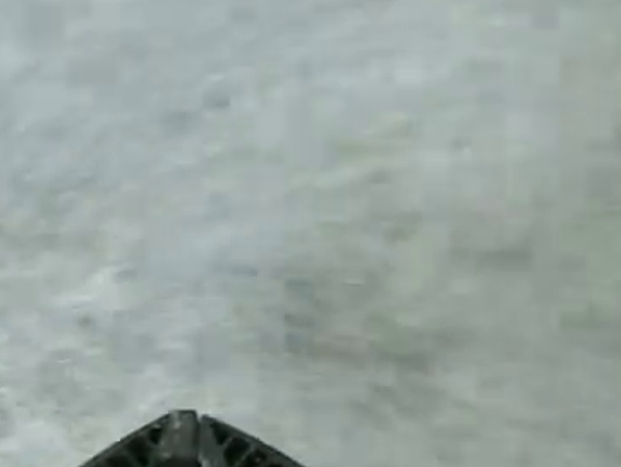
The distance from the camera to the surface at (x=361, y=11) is 14 cm.
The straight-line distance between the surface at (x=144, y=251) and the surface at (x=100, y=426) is 4 cm.
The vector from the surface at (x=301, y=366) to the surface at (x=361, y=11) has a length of 7 cm.
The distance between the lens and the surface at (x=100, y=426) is 15 cm.
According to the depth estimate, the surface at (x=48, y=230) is 14 cm from the camera.
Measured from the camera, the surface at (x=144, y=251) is 15 cm away.
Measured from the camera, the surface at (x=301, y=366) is 16 cm away.
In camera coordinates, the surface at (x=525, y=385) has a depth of 16 cm.
